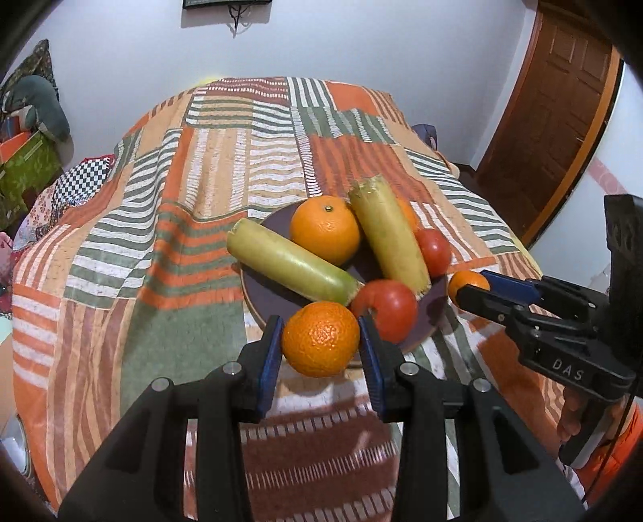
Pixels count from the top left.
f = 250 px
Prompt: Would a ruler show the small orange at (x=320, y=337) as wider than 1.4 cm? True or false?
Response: True

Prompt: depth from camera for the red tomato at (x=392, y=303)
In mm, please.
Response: Roughly 156 mm

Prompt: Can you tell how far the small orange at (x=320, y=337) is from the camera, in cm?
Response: Roughly 10.0 cm

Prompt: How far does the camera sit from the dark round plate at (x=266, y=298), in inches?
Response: Roughly 7.6 in

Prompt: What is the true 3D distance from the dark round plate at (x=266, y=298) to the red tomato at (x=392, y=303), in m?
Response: Roughly 0.097 m

